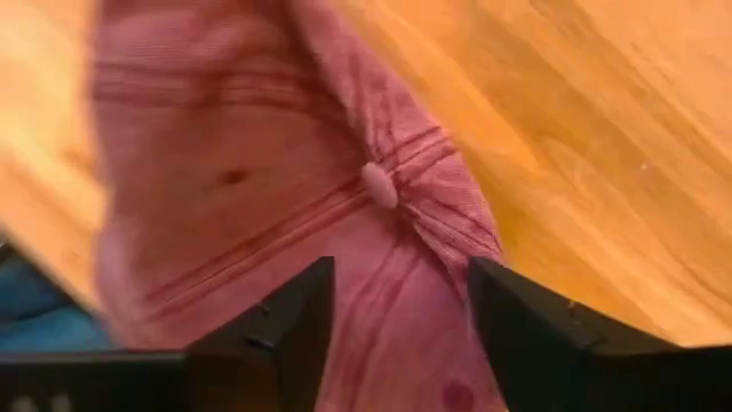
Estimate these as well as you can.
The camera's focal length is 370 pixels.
wrist cam: the small top button above or below the jaws' center line, how far
1.7 centimeters up in the tool frame.
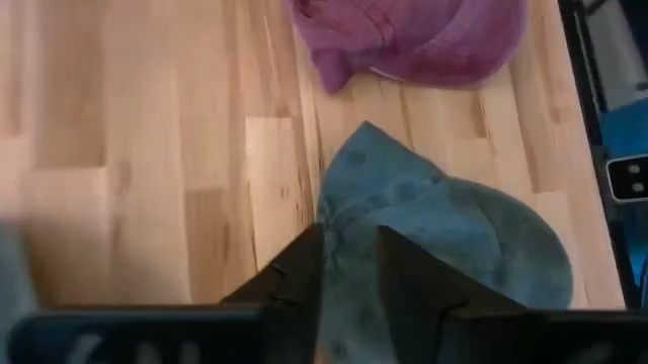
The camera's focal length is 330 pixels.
wrist cam: the maroon cap at pixel (415, 41) above or below the jaws' center line, how far
7.4 centimeters up in the tool frame.
